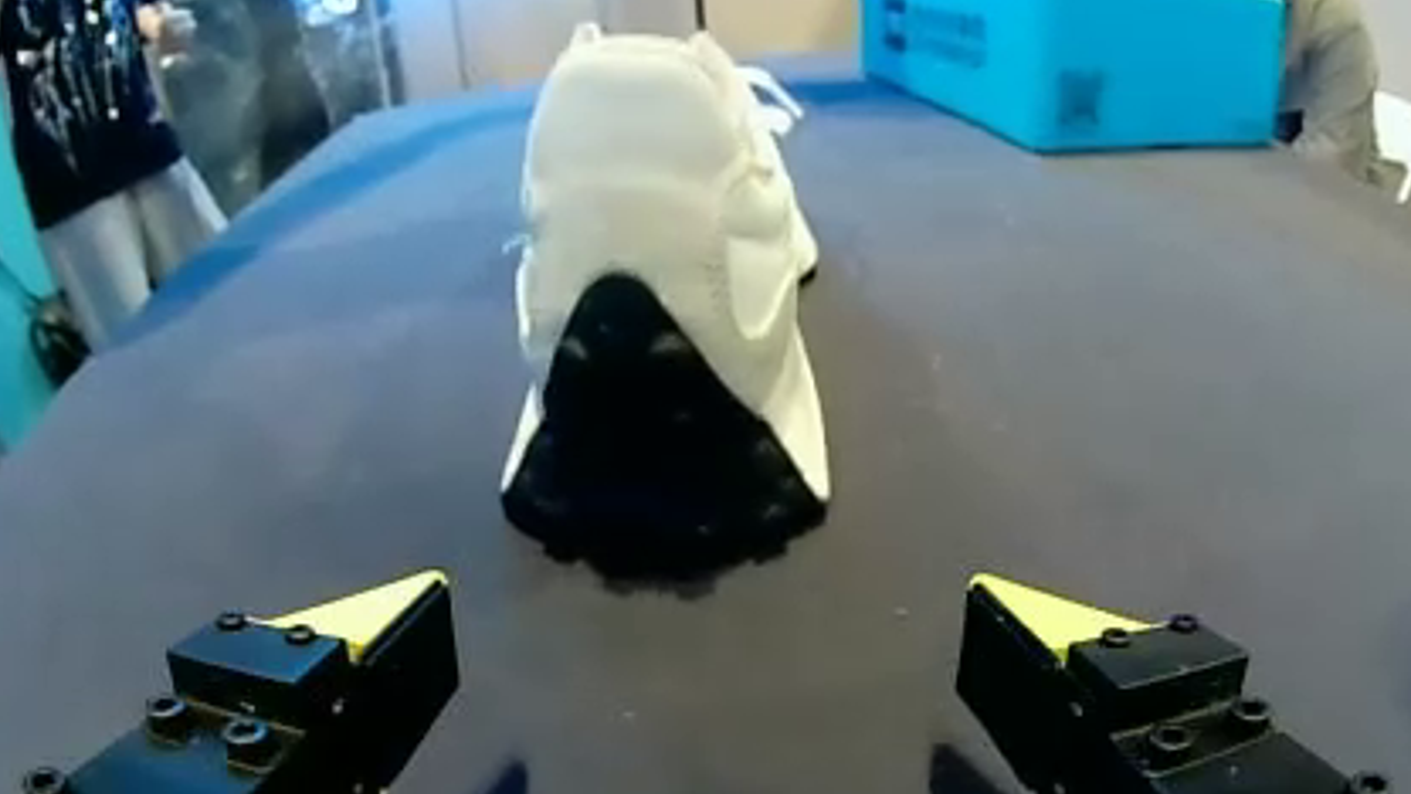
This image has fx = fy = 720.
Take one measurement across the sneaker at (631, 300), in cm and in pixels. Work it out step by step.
Real size ≈ 6.8 cm
Edge pixels: (517, 300), (798, 300)
Size in the image = 798 − 517 = 281 px
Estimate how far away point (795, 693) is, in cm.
14.2
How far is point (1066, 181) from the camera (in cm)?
41.7
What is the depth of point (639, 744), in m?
0.133
